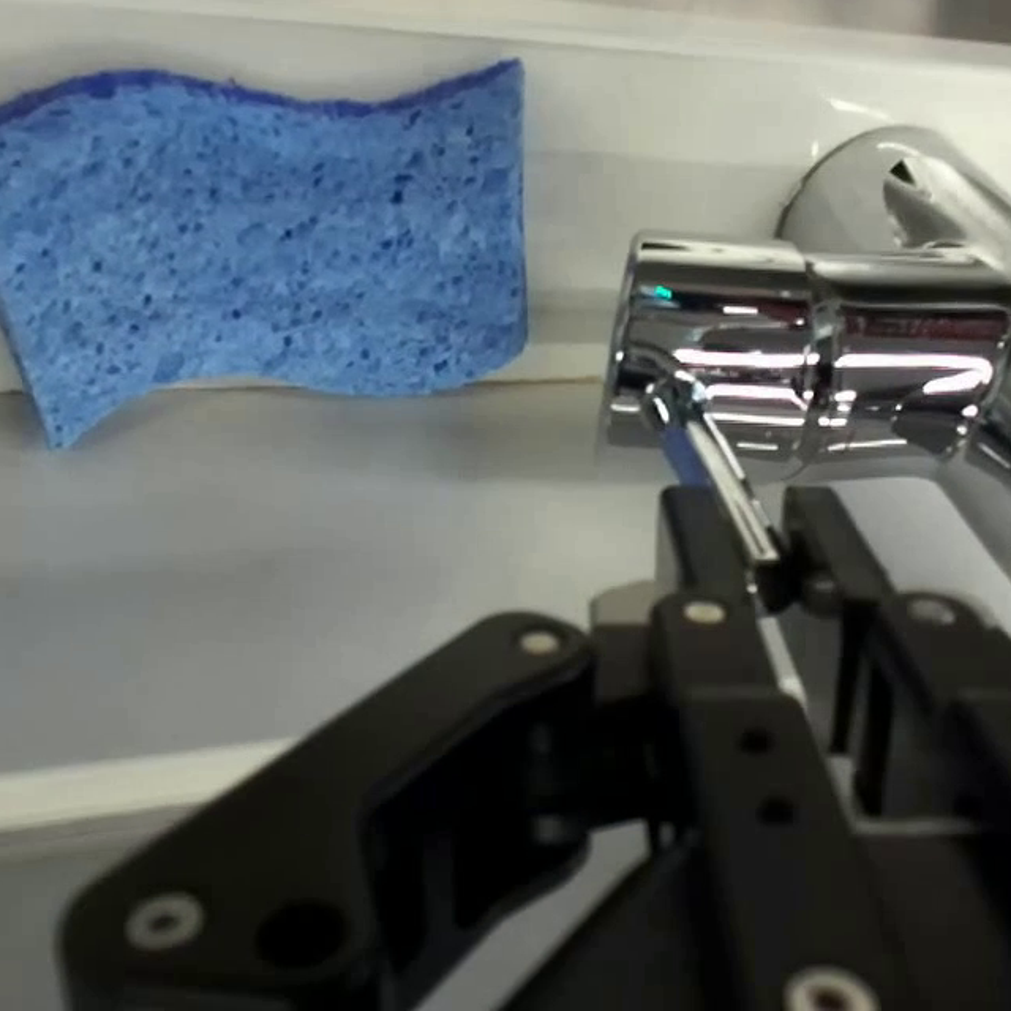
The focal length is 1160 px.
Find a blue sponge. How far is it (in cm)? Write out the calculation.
Pixel: (261, 236)
Edge pixels: (225, 83), (270, 383)
Size in pixels = √((270 − 225)² + (383 − 83)²) = 303 px
Physical size ≈ 6.2 cm
Distance = focal length × physical size / size in pixels = 1160 × 6.2 / 303 = 23.7 cm
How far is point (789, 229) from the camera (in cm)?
28.7
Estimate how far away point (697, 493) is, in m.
0.16
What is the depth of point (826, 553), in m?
0.15
